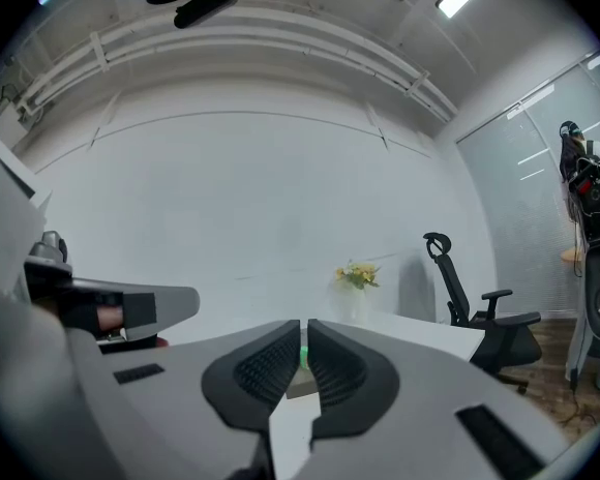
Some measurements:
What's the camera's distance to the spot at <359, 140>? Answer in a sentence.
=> The camera's distance to the spot at <359, 140> comes out to 1.11 m.
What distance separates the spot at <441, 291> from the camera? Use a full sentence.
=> From the viewpoint of this photo, the spot at <441, 291> is 1.11 m away.
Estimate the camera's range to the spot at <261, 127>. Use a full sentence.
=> Measured from the camera, the spot at <261, 127> is 0.86 m away.
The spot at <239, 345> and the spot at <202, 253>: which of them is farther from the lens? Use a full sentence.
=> Of the spot at <239, 345> and the spot at <202, 253>, the one sitting further away is the spot at <202, 253>.
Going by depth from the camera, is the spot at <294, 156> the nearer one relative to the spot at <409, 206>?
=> yes
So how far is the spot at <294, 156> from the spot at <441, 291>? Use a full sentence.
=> A string stretched from the spot at <294, 156> to the spot at <441, 291> would measure 1.68 m.
